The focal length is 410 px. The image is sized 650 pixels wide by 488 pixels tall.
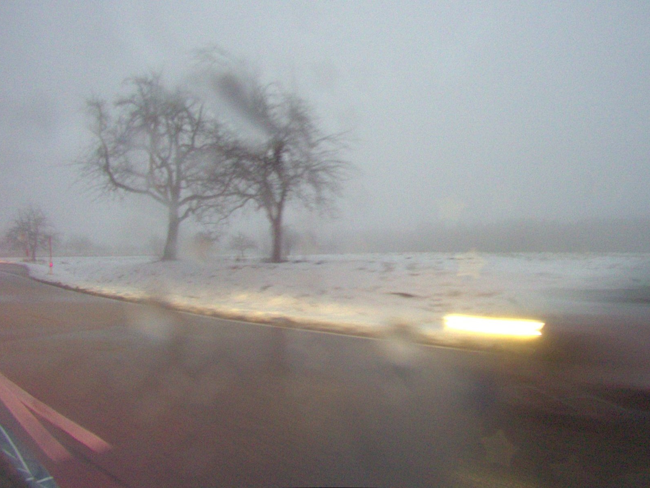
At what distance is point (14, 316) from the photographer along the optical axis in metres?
10.2

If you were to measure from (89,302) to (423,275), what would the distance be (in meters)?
10.3

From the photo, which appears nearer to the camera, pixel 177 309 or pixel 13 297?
pixel 177 309

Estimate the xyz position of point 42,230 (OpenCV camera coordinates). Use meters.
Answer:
(-37.32, -1.69, 54.40)

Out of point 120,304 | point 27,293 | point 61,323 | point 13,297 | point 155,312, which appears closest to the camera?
point 61,323

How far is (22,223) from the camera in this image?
5284 centimetres

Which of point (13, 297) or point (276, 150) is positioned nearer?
point (276, 150)

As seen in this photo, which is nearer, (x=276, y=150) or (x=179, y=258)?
(x=276, y=150)

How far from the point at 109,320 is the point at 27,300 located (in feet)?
21.9

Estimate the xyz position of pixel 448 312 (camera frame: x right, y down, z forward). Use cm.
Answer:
(280, 150, 912)

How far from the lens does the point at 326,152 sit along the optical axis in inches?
83.8

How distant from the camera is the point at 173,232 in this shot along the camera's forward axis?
21838 millimetres

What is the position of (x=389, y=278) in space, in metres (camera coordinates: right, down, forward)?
(1.77, 0.90, 10.95)

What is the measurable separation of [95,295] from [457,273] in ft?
41.0

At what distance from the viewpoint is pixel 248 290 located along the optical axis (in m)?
13.7

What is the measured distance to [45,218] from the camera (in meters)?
53.8

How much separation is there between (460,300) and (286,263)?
921cm

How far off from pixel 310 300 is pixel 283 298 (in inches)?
40.0

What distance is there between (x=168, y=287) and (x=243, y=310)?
774 centimetres

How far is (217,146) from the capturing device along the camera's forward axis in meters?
2.45

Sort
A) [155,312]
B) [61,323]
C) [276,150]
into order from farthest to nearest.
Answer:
[155,312], [61,323], [276,150]

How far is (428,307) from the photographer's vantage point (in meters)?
9.49

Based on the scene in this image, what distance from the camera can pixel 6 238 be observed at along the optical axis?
52340 mm
